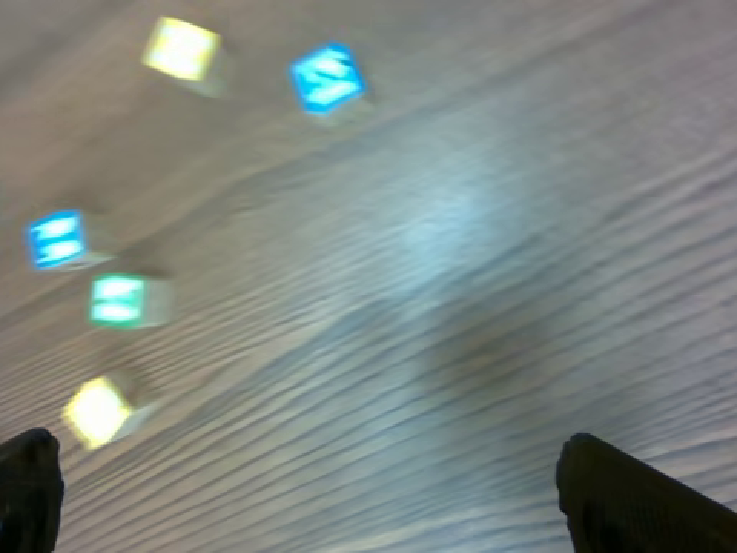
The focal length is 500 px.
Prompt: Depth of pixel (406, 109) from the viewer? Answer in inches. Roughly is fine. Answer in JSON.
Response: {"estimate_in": 11}

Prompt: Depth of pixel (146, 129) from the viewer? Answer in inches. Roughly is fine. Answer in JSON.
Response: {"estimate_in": 12}

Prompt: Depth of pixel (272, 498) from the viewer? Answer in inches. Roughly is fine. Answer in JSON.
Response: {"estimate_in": 11}

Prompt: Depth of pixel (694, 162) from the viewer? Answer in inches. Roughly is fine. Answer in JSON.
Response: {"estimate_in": 10}

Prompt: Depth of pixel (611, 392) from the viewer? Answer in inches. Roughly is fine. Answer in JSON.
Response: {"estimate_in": 10}

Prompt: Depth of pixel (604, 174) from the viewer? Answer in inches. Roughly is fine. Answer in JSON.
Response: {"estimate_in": 10}

